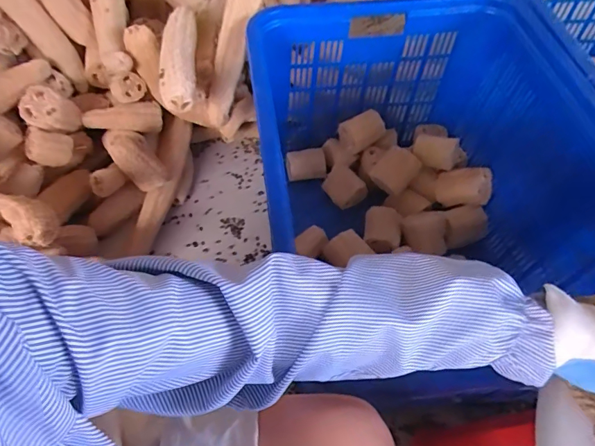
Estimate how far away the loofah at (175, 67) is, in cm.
89.7
